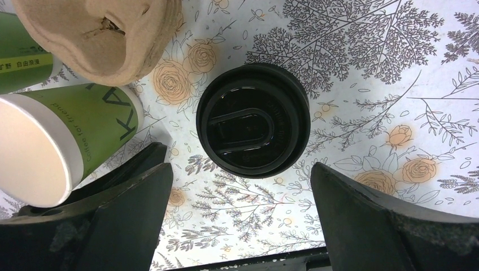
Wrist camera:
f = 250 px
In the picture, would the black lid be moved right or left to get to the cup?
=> Left
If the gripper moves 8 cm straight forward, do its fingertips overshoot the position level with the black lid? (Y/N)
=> Y
